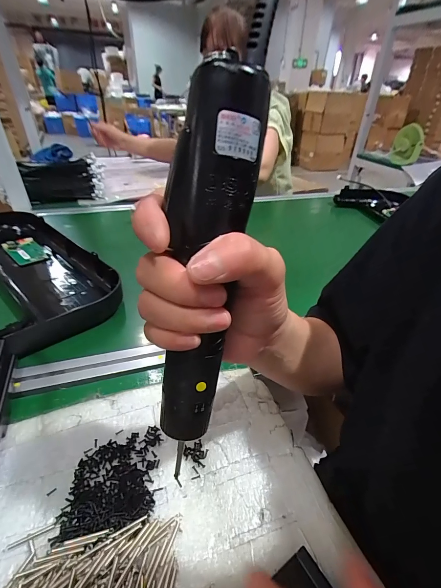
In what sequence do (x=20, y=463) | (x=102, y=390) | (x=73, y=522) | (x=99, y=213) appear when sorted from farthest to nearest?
(x=99, y=213) → (x=102, y=390) → (x=20, y=463) → (x=73, y=522)

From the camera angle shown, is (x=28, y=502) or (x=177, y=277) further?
(x=28, y=502)

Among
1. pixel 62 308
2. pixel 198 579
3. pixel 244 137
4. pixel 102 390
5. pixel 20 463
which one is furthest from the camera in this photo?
pixel 62 308

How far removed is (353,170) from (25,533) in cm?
228.6

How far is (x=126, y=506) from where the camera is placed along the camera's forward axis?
22.3 cm

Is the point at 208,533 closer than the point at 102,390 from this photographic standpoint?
Yes

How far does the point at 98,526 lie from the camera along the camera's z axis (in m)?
0.209

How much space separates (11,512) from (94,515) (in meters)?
0.068

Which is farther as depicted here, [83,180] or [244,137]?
[83,180]

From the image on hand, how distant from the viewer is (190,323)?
153 mm

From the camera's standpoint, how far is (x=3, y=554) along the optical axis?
19.5cm

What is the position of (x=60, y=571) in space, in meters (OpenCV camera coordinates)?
(-0.109, 0.190, 0.179)

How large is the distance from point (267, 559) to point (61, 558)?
0.147 m

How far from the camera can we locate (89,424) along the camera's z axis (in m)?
0.289

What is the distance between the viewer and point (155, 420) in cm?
29.8

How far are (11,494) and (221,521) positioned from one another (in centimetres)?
17.7

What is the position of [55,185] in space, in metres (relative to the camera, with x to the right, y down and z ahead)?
(-0.468, -0.292, 0.916)

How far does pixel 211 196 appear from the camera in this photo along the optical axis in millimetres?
146

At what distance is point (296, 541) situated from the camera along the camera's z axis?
20.5 centimetres

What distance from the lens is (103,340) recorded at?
1.461 feet

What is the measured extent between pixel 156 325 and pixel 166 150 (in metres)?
1.280

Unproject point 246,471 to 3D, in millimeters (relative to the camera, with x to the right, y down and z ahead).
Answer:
(23, 163, 252)

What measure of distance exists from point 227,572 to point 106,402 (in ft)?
0.647
